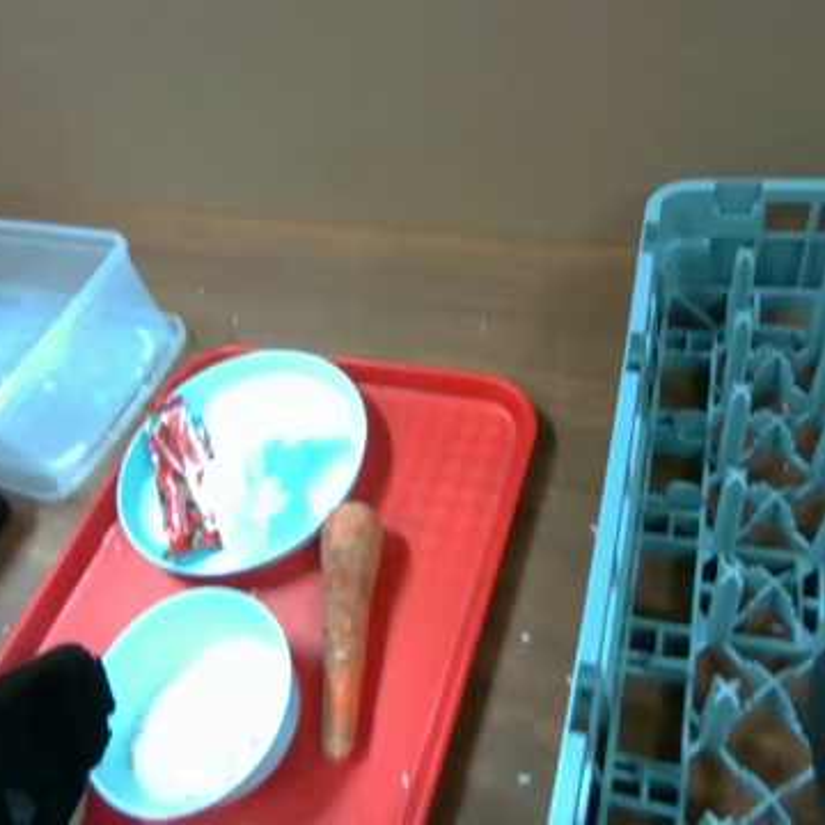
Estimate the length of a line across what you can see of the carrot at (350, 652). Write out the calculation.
Physical size ≈ 13.8 cm
Edges: (350, 503), (350, 748)
Size in pixels = 748 − 503 = 245 px
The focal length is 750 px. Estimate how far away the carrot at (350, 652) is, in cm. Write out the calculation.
Distance from the camera = focal length × physical size ÷ size in pixels = 750 × 13.8 ÷ 245 = 42.2 cm
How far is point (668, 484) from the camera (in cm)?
46.0
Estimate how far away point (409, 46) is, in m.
0.518
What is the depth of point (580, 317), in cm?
56.7
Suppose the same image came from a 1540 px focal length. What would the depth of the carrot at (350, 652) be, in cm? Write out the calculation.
Distance from the camera = focal length × physical size ÷ size in pixels = 1540 × 13.8 ÷ 245 = 86.7 cm
